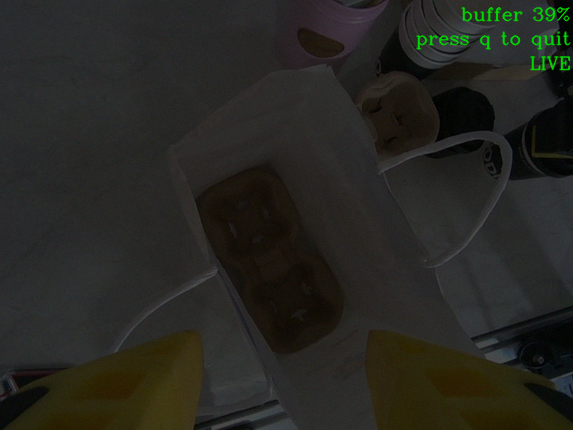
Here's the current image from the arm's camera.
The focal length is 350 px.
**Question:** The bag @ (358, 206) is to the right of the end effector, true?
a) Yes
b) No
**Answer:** a

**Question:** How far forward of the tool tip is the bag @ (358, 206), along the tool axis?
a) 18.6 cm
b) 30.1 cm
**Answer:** a

